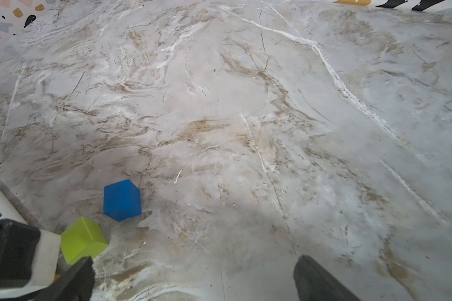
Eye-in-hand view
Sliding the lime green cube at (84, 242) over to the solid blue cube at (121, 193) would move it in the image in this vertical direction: up.
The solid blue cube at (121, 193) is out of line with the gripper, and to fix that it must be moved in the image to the right.
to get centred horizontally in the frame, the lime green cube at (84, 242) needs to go right.
